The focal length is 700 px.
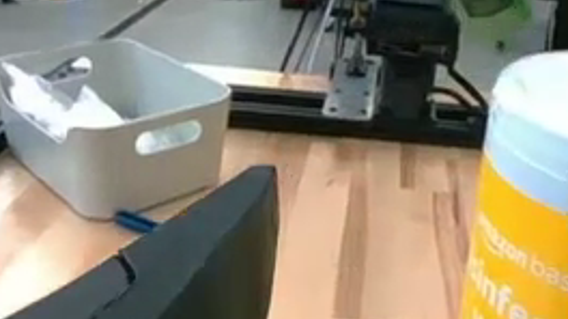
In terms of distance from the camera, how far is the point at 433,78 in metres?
0.684

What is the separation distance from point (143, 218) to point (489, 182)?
346mm

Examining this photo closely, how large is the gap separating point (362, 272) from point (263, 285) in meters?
0.411

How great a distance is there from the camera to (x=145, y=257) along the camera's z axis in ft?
0.257

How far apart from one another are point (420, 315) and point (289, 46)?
313.7 centimetres

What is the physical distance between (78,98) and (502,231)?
1.525 ft

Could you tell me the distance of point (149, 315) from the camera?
0.216ft

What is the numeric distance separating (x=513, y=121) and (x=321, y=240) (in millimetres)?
323

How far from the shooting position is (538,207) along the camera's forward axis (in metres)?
0.221

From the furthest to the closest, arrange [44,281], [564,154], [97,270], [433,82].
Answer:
[433,82]
[44,281]
[564,154]
[97,270]

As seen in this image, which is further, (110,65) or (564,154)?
(110,65)

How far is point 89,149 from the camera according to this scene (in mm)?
525

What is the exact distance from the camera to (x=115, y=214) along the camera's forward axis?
557 millimetres

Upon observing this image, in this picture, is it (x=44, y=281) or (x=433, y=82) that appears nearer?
(x=44, y=281)

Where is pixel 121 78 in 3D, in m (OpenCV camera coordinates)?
(-0.158, -0.081, 0.707)

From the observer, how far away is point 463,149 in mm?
687

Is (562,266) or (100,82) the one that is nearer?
(562,266)

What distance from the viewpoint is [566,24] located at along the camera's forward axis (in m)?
0.962

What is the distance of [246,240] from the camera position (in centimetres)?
8.9

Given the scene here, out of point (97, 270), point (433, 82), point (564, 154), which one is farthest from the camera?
point (433, 82)

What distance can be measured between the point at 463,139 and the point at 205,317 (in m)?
0.644

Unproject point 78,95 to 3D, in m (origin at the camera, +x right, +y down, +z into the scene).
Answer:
(-0.175, -0.056, 0.624)

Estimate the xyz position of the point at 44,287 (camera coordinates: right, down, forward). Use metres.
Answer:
(-0.153, 0.081, 0.484)
